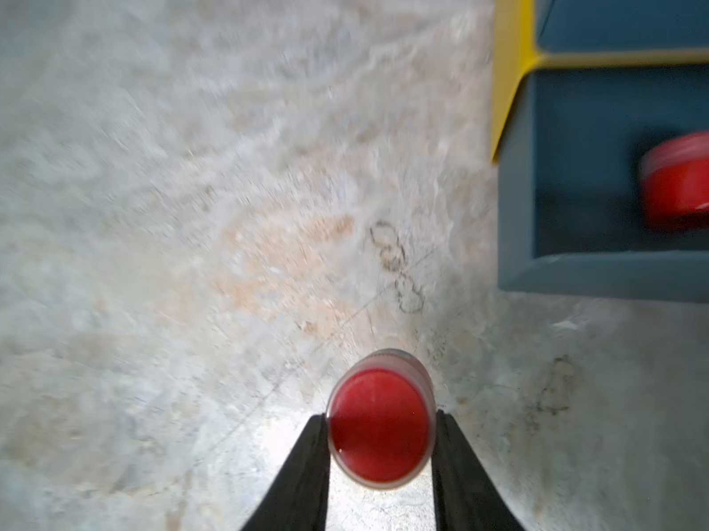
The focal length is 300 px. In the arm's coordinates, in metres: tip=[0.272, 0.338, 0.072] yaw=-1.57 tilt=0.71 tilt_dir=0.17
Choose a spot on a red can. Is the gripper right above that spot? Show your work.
Red can: at (695, 178)
Going straight down, the gripper lands at: (377, 432)
Gap right in the image ≈ 0.137 m
Gap up in the image ≈ 0.094 m
Image right, in the arm's axes = (cos(yaw), sin(yaw)) = (cos(-1.57), sin(-1.57)) = (0.001, -1.000)
Image up, in the arm's axes = (-sin(yaw), cos(yaw)) = (1.000, 0.001)
Move = gap right × image right + gap up × image up = 0.137 × (0.001, -1.000) + 0.094 × (1.000, 0.001) = (0.094, -0.137) m
New position = tip + move = (0.272, 0.338) + (0.094, -0.137) = (0.366, 0.201) m
Distance to move = √(0.094² + (-0.137)²) = 0.166 m
Lined up (within 0.02 m)? 0.166 ≥ 0.02, so no
